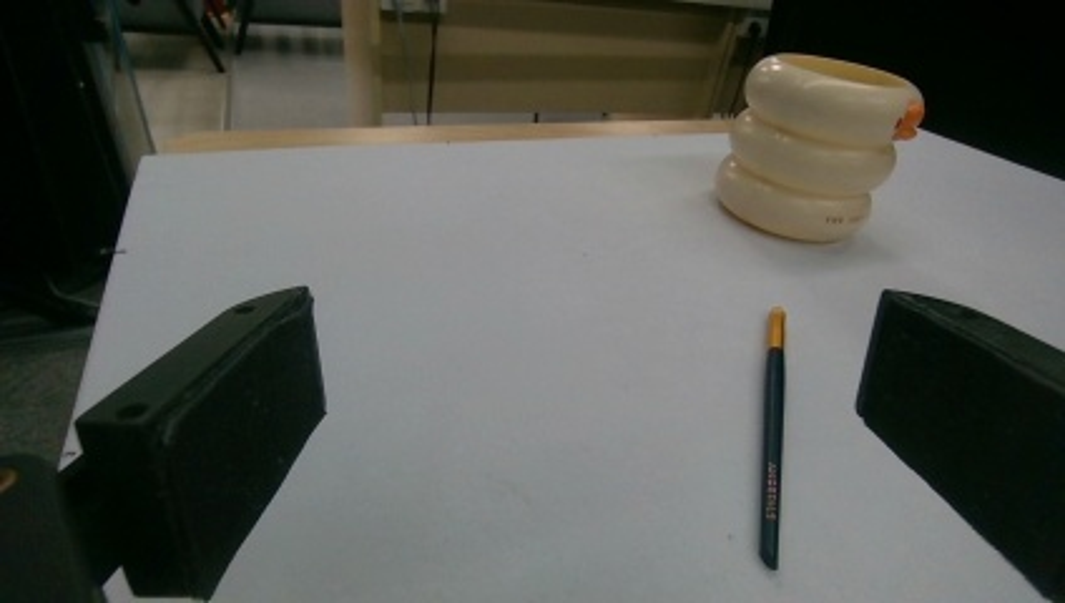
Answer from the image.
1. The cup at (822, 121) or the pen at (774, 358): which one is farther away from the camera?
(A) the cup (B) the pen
A
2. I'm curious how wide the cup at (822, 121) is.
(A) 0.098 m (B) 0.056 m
A
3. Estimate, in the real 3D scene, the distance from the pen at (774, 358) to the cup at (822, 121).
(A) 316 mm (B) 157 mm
B
